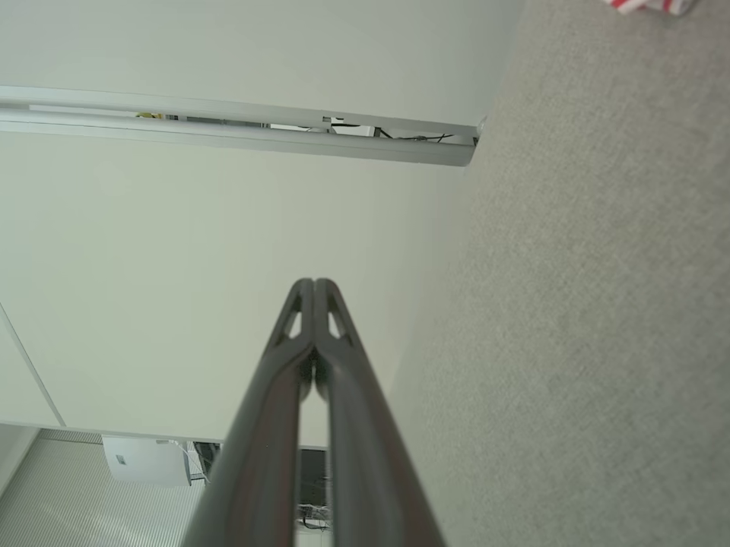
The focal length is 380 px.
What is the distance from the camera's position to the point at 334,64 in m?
0.579

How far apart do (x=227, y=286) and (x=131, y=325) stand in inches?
11.46

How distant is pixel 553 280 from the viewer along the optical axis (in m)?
0.224

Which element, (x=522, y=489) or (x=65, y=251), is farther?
(x=65, y=251)

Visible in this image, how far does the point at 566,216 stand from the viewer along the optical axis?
21.8 centimetres

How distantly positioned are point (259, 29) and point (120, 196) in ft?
1.353

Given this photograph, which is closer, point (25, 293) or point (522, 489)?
point (522, 489)

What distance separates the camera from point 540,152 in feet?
0.812

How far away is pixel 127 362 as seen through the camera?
940 millimetres

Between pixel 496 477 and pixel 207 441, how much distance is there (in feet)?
3.720

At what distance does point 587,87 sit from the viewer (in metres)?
0.208

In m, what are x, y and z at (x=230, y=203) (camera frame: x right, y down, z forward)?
(-0.263, -0.137, 0.707)

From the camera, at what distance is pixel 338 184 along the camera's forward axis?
0.697 meters

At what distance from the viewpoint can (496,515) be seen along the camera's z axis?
0.860 ft

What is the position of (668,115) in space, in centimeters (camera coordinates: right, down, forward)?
(12.1, -6.3, 16.0)

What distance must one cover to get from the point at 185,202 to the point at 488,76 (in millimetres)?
576

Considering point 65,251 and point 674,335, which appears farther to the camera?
point 65,251
